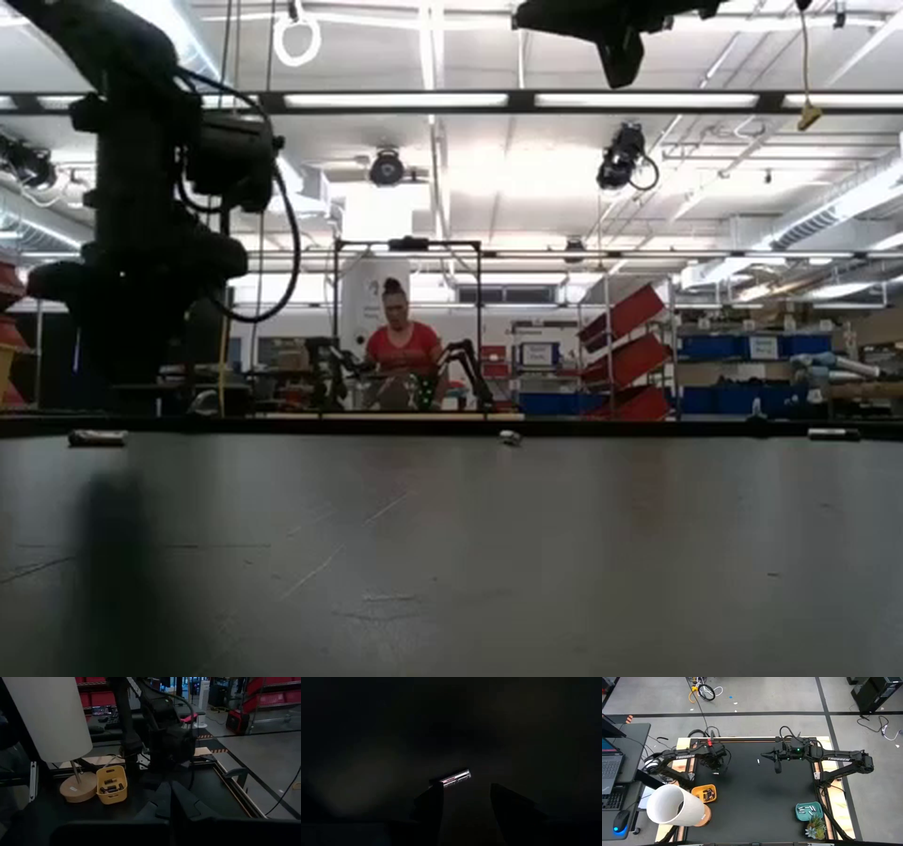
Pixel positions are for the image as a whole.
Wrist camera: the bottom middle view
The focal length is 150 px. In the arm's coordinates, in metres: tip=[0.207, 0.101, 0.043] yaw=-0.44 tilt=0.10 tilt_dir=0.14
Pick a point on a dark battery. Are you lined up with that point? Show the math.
Dark battery: pixel (454, 778)
Where the gripper would land: (458, 766)
Gap right in the image ≈ -0.005 m
Gap up in the image ≈ -0.013 m
Image right, in the arm's axes = (cos(yaw), sin(yaw)) = (cos(-0.44), sin(-0.44)) = (0.905, -0.426)
Image up, in the arm's axes = (-sin(yaw), cos(yaw)) = (0.426, 0.905)
Move = gap right × image right + gap up × image up = -0.005 × (0.905, -0.426) + (-0.013) × (0.426, 0.905) = (-0.010, -0.010) m
Goal = tip + move = (0.207, 0.101) + (-0.010, -0.010) = (0.197, 0.091) m
Length of the move = √((-0.010)² + (-0.010)²) = 0.014 m
Lined up (within 0.02 m)? 0.014 < 0.02, so yes
